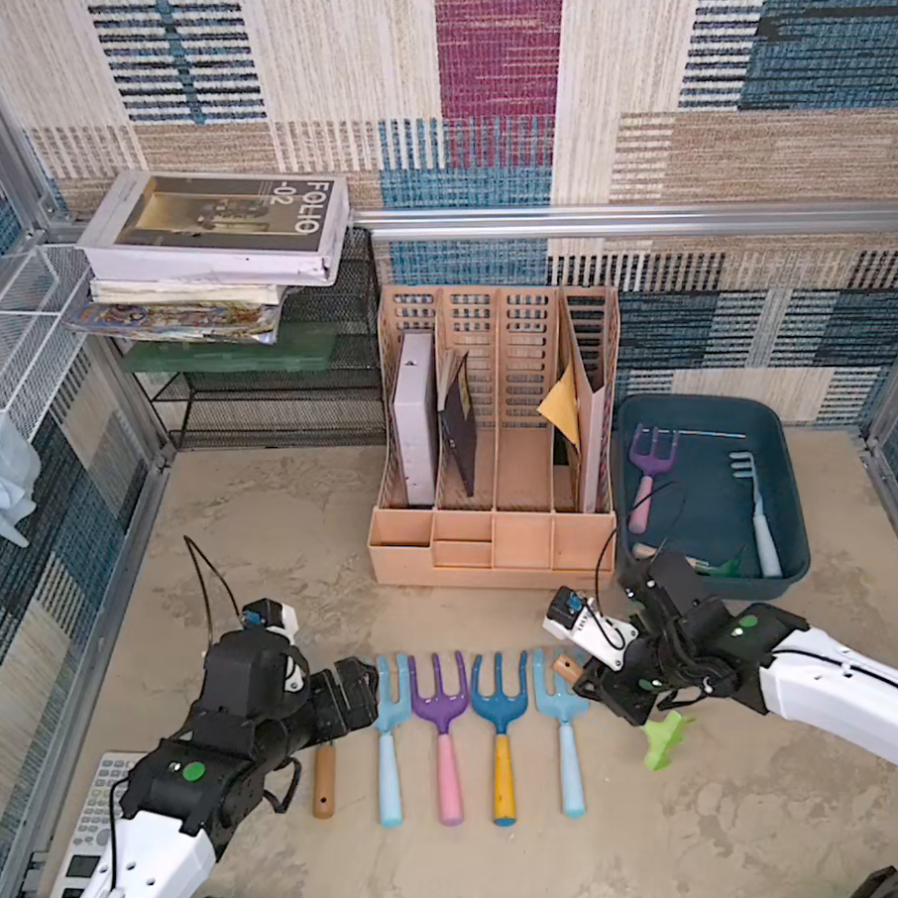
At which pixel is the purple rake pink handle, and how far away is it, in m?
(444, 710), 0.933 m
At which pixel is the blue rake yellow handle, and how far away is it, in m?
(501, 710), 0.936 m
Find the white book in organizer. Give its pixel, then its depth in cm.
(415, 400), 98.6 cm
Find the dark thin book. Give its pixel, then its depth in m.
(458, 410), 1.130 m
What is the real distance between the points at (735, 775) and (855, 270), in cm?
70.8
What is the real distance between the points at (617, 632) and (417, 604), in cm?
37.4
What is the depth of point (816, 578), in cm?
106.4
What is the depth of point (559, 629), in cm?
77.0
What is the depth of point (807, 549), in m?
1.012
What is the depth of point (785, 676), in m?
0.571
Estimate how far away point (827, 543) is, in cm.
109.8
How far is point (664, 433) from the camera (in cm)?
123.2
